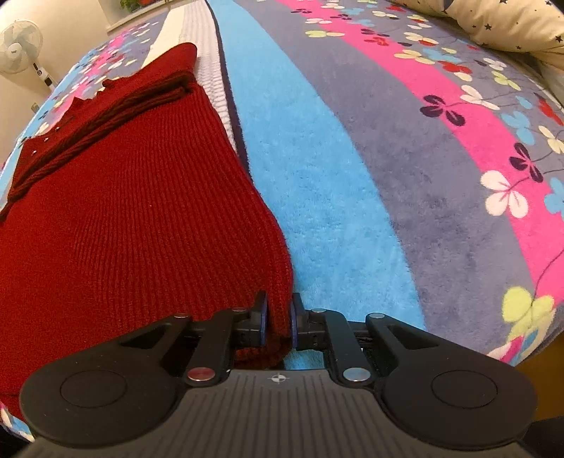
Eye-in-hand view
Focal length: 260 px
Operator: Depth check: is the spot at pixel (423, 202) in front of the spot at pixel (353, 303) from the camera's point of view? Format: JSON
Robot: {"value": false}
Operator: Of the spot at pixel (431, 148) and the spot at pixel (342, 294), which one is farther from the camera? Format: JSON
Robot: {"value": "spot at pixel (431, 148)"}
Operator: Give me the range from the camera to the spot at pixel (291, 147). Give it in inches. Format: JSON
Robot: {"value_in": 9.9}
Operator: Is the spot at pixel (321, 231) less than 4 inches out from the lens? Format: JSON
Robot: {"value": false}
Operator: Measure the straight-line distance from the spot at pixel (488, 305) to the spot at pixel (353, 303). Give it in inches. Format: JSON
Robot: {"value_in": 4.7}
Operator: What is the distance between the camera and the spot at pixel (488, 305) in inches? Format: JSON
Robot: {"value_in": 6.3}
